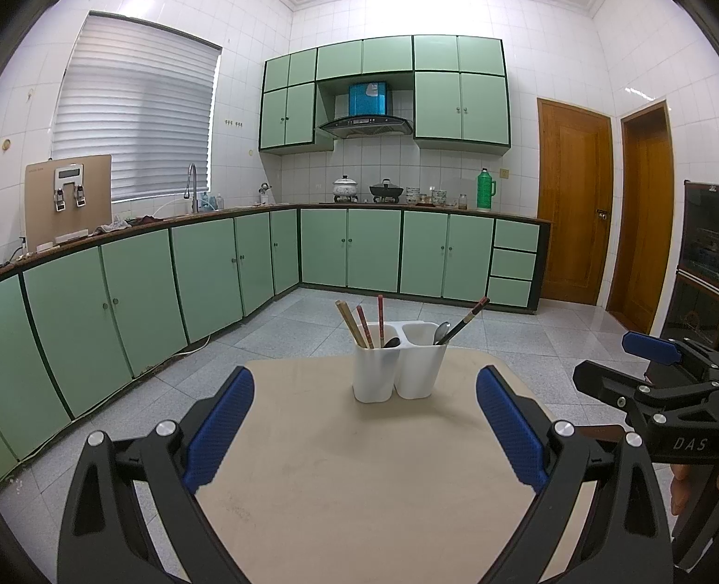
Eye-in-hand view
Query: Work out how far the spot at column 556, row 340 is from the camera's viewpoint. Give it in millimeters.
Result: 1648 millimeters
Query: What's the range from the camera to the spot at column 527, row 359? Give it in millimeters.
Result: 1447 millimeters
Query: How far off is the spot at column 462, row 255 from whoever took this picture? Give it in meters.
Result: 2.129 meters
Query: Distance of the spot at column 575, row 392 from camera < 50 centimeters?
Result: no
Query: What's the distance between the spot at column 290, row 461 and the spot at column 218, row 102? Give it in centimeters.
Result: 266.5 centimeters
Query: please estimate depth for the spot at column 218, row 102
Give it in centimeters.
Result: 185.6 centimeters
